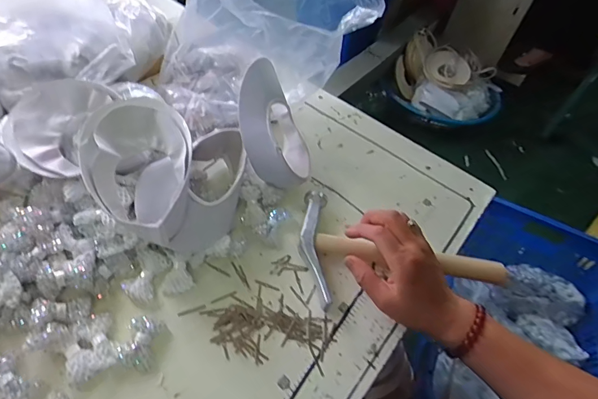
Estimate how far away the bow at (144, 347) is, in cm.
39.4
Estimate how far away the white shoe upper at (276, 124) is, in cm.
53.6
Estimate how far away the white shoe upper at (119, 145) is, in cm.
44.6
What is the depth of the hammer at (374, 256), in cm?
46.7
